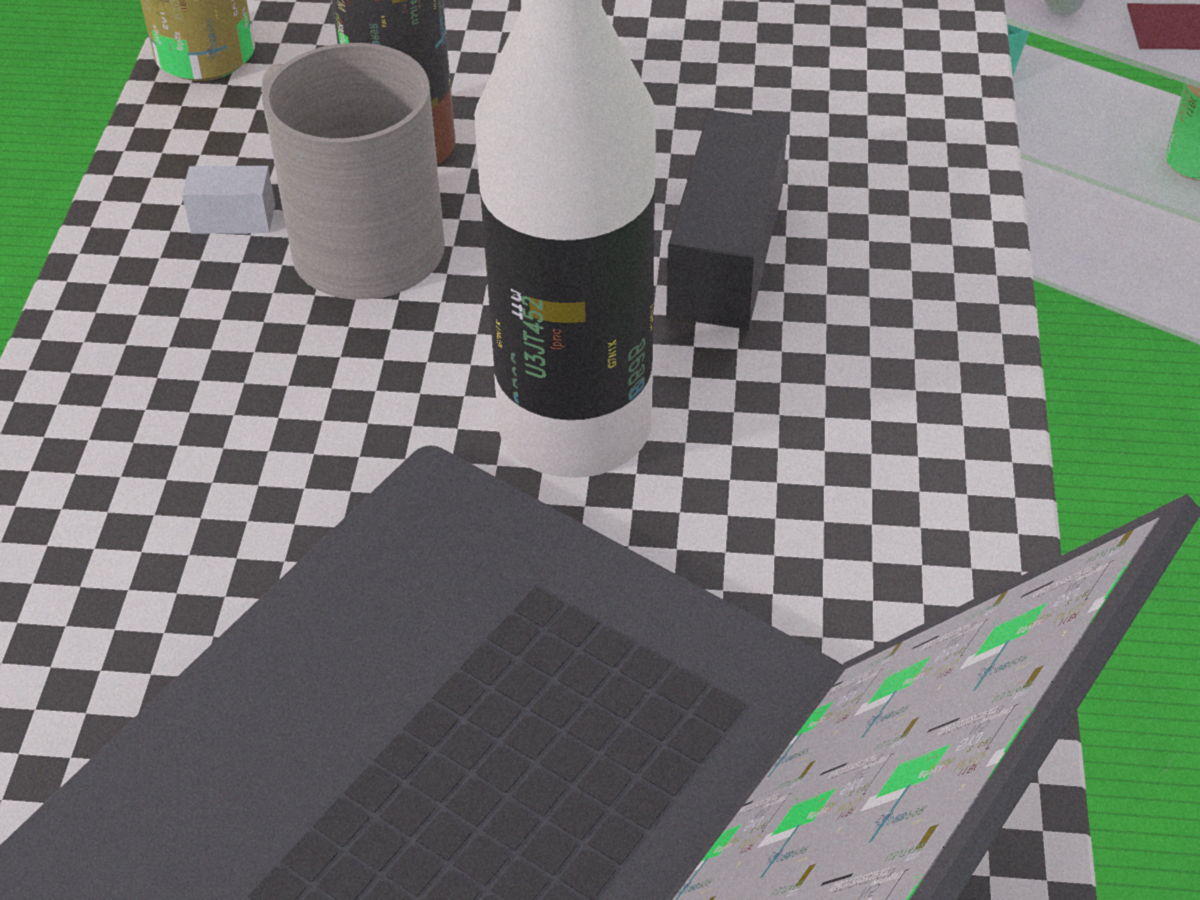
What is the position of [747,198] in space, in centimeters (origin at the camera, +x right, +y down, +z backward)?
(7.6, -13.0, -92.2)

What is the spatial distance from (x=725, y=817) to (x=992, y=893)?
0.109 metres

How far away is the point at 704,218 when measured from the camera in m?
0.912

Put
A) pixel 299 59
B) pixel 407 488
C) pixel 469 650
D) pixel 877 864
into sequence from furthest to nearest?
pixel 299 59
pixel 407 488
pixel 469 650
pixel 877 864

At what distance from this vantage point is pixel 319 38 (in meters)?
1.111

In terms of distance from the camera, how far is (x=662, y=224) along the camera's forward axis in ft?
3.240

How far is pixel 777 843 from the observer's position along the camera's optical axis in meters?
0.639

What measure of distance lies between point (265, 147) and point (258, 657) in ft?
1.231

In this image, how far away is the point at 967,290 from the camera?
948mm

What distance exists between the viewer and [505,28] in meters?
1.116

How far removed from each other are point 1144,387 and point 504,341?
53.11 inches

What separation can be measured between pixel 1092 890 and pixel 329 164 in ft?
1.599

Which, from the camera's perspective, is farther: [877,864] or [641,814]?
[641,814]

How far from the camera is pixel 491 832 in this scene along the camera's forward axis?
2.350 ft

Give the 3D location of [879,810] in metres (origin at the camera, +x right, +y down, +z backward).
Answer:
(0.091, 0.117, -0.580)

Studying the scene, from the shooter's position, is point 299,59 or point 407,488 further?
point 299,59

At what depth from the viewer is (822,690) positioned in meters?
0.762
